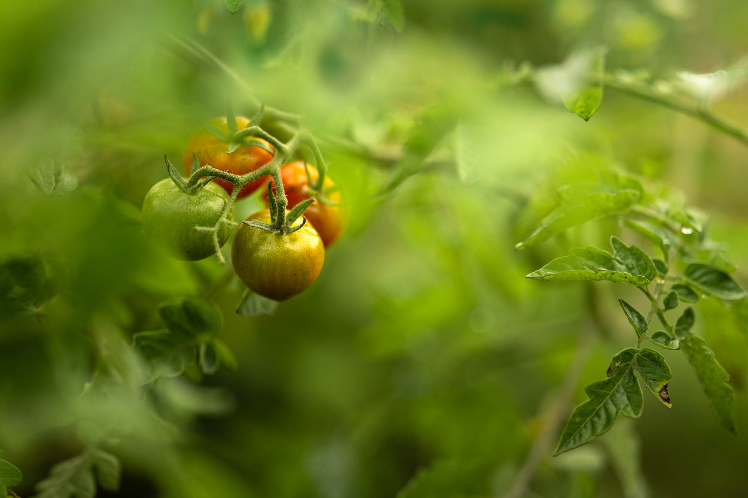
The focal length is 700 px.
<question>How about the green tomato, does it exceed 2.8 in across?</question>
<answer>no</answer>
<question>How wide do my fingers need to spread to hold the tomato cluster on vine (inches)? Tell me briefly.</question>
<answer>About 2.4 in, judging by the image.</answer>
